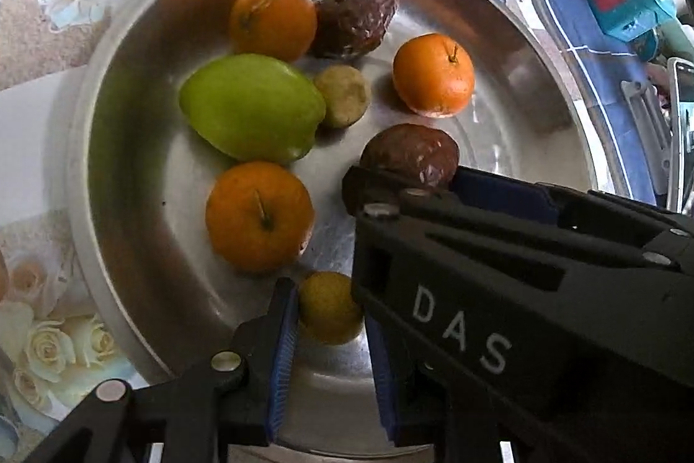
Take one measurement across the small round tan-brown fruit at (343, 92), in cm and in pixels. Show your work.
Physical span ≈ 2.5 cm
Edge pixels: (338, 65), (350, 125)
Span in the image = √((350 − 338)² + (125 − 65)²) = 61 px
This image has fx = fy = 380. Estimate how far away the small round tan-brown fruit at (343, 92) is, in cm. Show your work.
Distance = focal length × physical span / span in the image = 380 × 2.5 / 61 = 15.6 cm
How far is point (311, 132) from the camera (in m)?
0.132
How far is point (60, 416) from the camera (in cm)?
10.0
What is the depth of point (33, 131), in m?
0.124
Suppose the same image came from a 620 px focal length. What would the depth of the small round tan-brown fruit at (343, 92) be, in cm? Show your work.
Distance = focal length × physical span / span in the image = 620 × 2.5 / 61 = 25.4 cm
